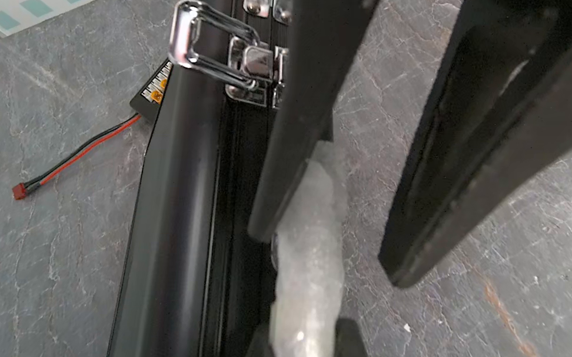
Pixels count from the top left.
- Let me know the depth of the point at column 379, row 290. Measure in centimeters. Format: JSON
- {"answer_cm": 27.8}
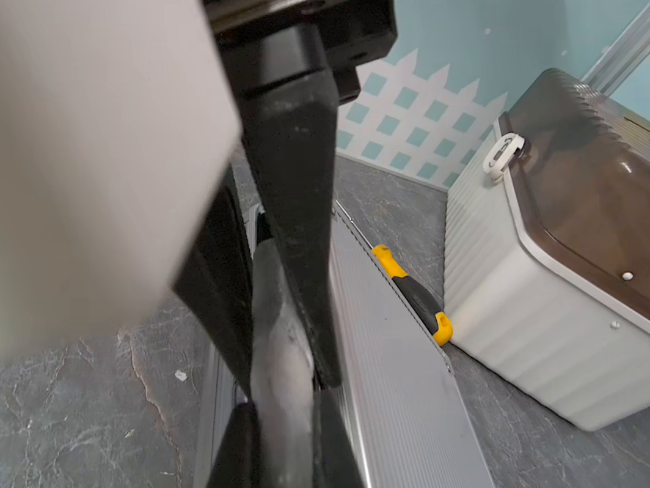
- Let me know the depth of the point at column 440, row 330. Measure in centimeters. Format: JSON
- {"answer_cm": 40.7}
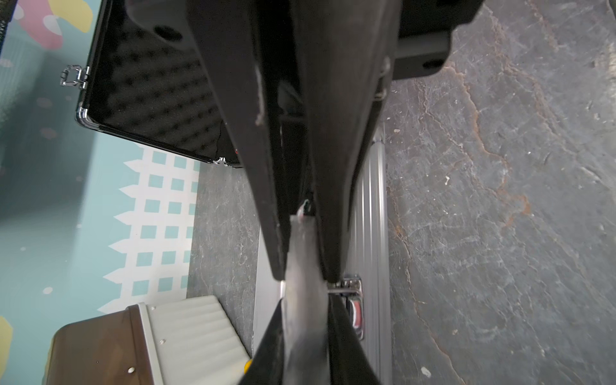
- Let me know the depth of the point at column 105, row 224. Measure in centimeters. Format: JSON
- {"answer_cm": 47.7}
